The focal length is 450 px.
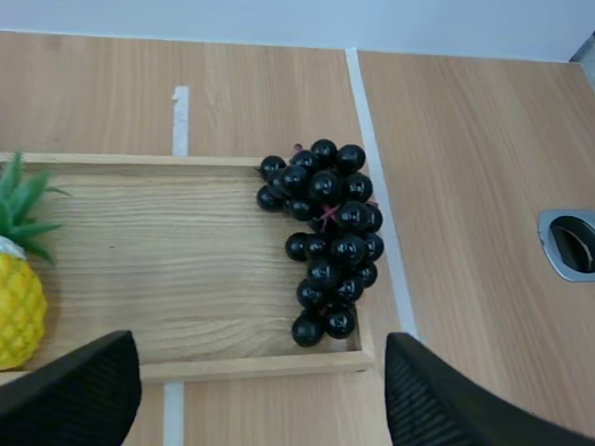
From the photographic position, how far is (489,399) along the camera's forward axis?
0.08 m

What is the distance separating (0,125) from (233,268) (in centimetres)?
22.2

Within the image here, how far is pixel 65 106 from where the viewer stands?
0.37 meters

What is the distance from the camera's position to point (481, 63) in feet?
1.53

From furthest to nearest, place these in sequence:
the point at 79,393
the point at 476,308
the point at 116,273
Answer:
the point at 476,308
the point at 116,273
the point at 79,393

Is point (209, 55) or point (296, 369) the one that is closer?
point (296, 369)

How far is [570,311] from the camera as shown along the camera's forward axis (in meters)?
0.35

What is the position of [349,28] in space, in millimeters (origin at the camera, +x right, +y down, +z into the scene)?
(50, -188, 429)

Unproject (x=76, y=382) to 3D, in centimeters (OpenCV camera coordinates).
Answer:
(-4.4, 3.2, 8.9)

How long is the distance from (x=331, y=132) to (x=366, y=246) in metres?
0.15

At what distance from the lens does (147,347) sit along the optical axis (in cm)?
28.6

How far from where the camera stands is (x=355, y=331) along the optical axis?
30.0 centimetres

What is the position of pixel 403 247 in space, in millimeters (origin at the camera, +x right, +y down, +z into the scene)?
(85, 20, 353)

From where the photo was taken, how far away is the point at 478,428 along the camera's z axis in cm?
6.6

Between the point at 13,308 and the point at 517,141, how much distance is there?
42.7cm

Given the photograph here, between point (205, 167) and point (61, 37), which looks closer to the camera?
point (205, 167)

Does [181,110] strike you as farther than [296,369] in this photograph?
Yes

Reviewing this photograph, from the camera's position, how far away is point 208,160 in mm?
341

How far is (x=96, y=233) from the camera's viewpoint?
0.32m

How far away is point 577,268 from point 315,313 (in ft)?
0.79

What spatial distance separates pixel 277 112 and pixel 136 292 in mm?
197

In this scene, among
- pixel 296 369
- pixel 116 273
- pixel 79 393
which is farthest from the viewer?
pixel 116 273

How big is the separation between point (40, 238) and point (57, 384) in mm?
262
